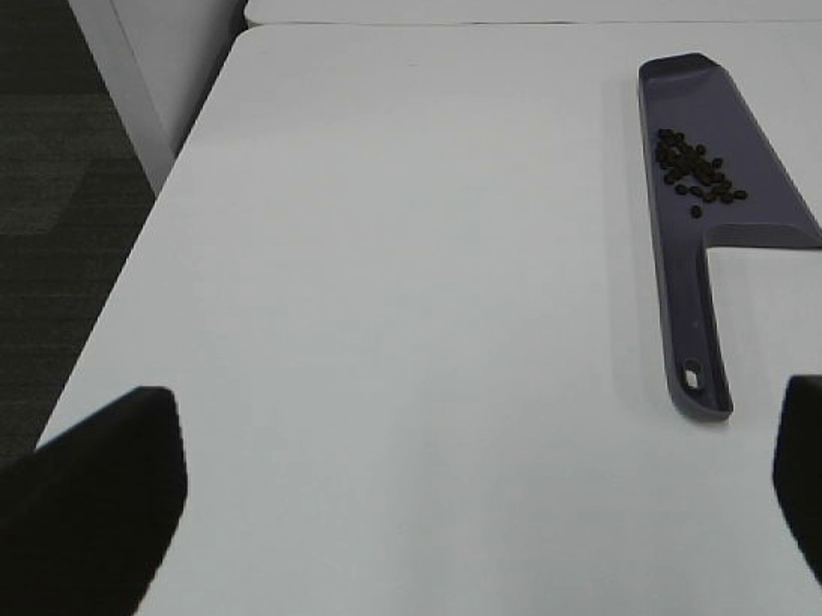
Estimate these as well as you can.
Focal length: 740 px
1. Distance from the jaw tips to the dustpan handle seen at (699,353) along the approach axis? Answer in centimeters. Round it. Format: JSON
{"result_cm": 26}
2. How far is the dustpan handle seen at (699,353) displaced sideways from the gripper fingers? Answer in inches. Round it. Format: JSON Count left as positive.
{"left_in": -5}
